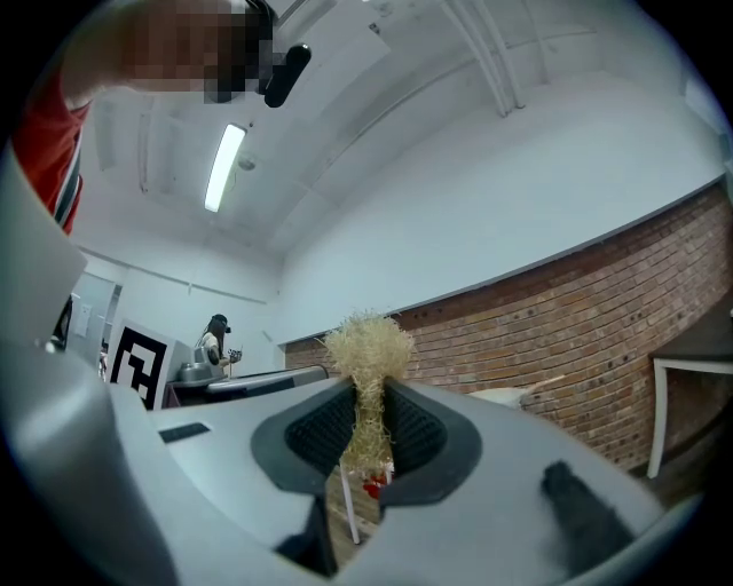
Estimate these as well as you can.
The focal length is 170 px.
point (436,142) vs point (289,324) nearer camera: point (436,142)
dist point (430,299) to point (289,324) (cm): 207
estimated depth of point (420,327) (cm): 124
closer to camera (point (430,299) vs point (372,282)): point (430,299)
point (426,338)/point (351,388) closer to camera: point (351,388)
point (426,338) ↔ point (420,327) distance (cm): 9
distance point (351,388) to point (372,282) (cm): 139
